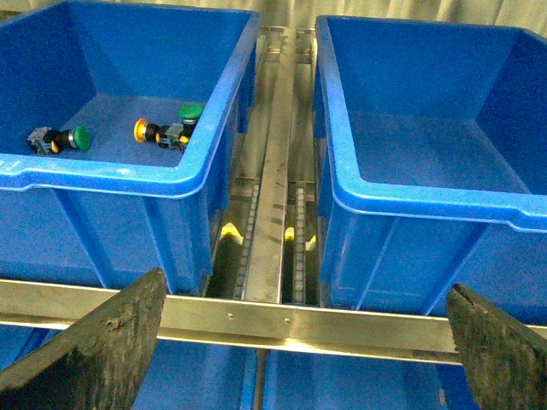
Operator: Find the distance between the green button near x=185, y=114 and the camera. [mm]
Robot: About 564 millimetres
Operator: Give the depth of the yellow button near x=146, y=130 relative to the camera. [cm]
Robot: About 54.6 centimetres
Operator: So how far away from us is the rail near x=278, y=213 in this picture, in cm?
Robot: About 41.2 centimetres
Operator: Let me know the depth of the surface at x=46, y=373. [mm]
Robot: About 59 millimetres
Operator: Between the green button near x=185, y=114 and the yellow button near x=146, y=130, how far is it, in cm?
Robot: About 6.9 centimetres
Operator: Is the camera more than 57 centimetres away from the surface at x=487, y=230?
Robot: No
